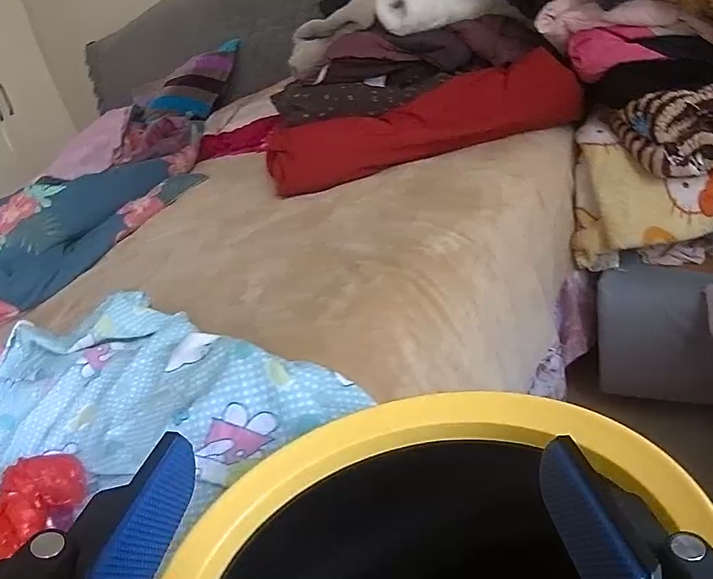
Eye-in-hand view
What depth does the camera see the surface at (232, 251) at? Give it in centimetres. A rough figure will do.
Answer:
69
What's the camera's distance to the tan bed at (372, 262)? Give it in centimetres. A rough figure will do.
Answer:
51
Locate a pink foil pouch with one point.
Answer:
Pink foil pouch not visible
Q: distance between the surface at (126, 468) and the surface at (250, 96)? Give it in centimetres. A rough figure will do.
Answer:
141
